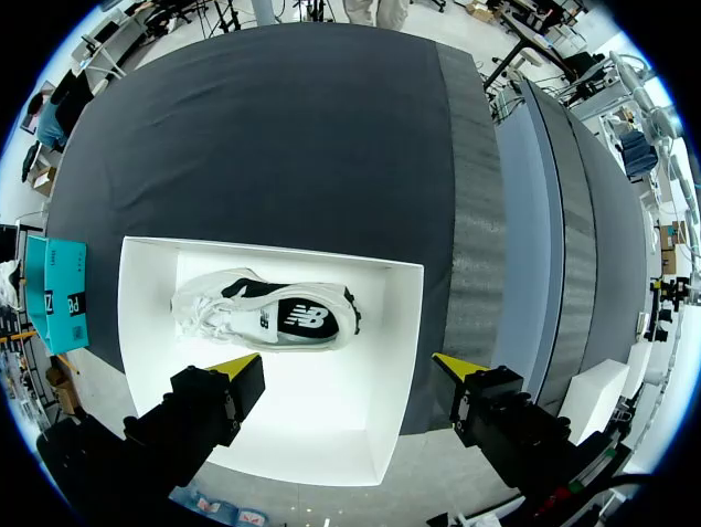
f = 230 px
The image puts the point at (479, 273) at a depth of 0.380 meters.
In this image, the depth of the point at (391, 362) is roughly 0.279 meters.
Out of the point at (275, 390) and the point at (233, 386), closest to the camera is the point at (233, 386).
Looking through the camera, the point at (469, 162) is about 0.387 meters away.
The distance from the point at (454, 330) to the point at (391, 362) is 0.161 meters.
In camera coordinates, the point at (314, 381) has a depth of 0.343 meters.
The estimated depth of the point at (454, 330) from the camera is 0.372 meters.
